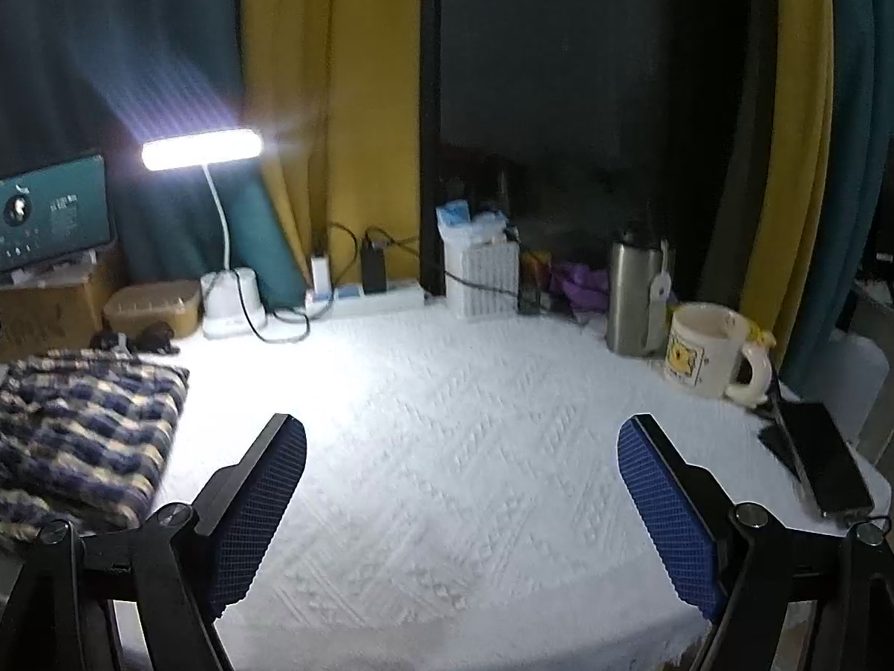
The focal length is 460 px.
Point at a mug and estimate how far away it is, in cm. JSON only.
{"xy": [707, 361], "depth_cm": 47.5}
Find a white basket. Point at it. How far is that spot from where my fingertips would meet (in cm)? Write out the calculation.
Where the fingertips would meet: pixel (468, 431), depth ~ 12.9 cm
White basket: pixel (493, 264), depth ~ 66.4 cm
Forward = object depth - fingertip depth = 66.4 - 12.9 = 53.5 cm
Right of the fingertips ~ 4.0 cm
Down from the fingertips ~ -9.3 cm
Total distance = sqrt(forward**2 + right**2 + down**2) = sqrt(53.5**2 + 4.0**2 + (-9.3)**2) = 54.4 cm
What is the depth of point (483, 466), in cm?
41.9
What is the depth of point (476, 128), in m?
0.707
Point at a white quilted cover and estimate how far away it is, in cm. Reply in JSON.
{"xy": [464, 556], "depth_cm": 32.2}
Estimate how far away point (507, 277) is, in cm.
68.0
